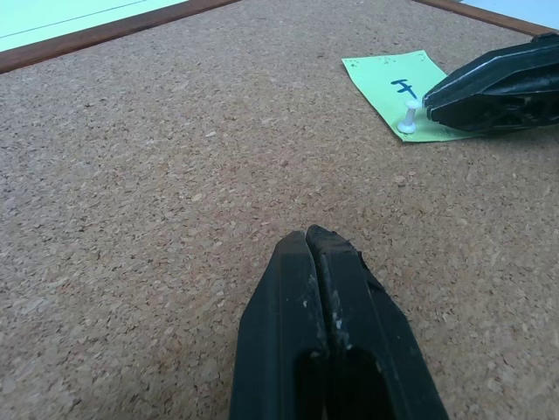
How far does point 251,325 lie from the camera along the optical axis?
0.066 meters

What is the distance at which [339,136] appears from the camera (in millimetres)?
147

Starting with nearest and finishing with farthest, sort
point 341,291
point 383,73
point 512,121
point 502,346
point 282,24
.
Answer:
point 341,291
point 502,346
point 512,121
point 383,73
point 282,24

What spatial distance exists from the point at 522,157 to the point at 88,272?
0.170m

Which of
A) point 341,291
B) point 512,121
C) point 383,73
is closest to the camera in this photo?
point 341,291

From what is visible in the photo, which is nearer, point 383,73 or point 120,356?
point 120,356

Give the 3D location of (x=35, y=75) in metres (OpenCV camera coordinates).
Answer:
(-0.122, -0.070, 0.170)

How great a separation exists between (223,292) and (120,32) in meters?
0.183

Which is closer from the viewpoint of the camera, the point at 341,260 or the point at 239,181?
the point at 341,260

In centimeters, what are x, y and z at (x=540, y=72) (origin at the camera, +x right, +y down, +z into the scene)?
(9.9, -5.5, 12.9)

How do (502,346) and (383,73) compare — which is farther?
(383,73)

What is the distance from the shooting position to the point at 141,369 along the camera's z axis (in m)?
0.084

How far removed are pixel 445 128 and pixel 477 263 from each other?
0.242 feet

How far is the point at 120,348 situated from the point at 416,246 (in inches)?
3.58

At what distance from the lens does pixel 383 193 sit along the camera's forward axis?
126mm

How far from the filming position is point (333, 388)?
6.2cm

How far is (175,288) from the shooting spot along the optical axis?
0.322 ft

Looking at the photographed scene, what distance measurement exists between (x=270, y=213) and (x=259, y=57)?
0.379 ft

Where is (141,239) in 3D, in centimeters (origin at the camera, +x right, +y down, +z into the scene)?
(-4.3, 0.8, 10.9)

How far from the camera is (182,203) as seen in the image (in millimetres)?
119

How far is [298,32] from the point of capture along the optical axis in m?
0.217

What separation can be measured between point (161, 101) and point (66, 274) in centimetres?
9.2

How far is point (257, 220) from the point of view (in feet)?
0.377
